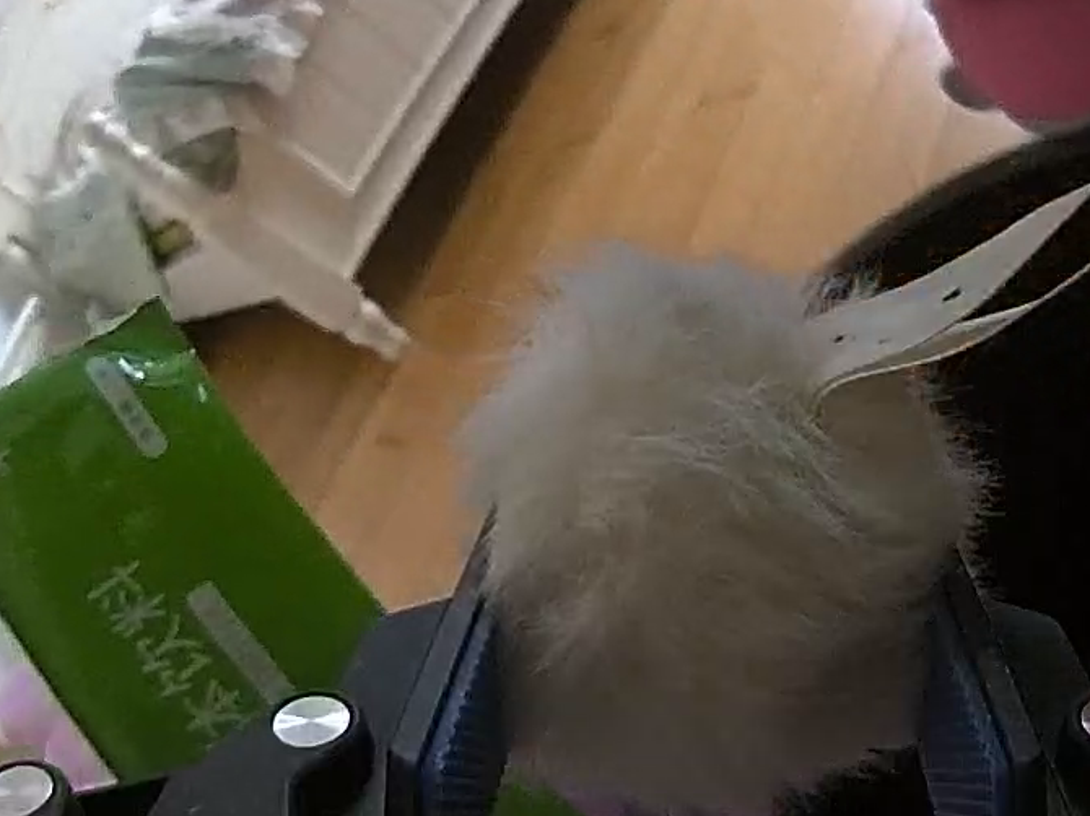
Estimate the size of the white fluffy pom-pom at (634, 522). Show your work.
Physical size ≈ 4.9 cm
Endpoints: (471, 477), (922, 602)
Size in the image = √((922 − 471)² + (602 − 477)²) = 468 px
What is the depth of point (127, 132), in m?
1.474
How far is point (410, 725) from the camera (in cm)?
7.8
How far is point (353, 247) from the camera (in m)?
1.752
